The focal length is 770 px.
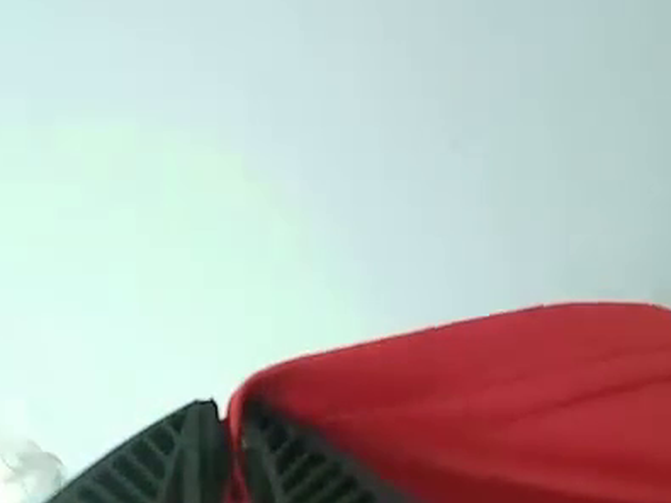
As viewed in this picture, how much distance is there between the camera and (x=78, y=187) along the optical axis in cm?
50.9

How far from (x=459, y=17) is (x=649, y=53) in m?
0.11

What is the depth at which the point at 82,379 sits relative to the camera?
0.55 metres

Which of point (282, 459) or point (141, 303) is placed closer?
point (282, 459)

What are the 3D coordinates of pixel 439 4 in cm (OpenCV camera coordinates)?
(6.0, -14.5, 46.7)

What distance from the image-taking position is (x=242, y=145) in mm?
496

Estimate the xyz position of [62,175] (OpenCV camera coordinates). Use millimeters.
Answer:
(-184, -51, 507)

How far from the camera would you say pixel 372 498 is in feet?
0.35

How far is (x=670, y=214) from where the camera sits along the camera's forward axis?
50.4 centimetres

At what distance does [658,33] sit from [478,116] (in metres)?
0.11

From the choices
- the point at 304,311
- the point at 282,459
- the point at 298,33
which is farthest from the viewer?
the point at 304,311

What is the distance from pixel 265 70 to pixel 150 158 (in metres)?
0.10

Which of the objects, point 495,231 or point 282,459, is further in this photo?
point 495,231

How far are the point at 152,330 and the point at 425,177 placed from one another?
217 millimetres

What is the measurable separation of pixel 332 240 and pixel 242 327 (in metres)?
0.09

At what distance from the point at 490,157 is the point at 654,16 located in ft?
0.38

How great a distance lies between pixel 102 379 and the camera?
549 mm

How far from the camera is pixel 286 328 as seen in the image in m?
0.53

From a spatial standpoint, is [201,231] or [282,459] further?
[201,231]

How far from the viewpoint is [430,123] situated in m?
0.49

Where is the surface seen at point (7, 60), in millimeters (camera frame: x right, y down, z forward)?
(-209, -122, 482)

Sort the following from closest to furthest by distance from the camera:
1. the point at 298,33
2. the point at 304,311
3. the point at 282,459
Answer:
the point at 282,459 < the point at 298,33 < the point at 304,311

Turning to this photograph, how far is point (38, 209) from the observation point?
20.26 inches
